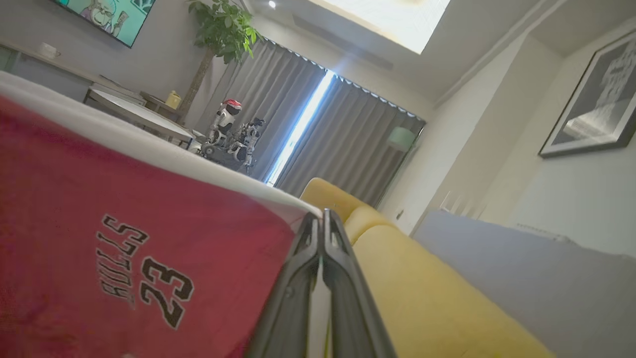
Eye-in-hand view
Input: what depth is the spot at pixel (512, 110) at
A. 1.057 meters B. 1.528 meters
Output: B.
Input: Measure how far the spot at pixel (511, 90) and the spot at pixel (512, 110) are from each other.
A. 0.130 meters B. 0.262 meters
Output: A.
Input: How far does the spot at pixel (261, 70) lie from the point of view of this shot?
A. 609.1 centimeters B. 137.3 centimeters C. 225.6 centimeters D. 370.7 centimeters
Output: D.
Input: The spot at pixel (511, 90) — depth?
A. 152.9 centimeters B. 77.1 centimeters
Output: A.
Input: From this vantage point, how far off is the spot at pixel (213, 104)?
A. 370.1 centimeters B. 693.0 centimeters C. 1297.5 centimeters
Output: A.
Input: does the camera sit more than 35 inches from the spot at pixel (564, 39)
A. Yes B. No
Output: A.
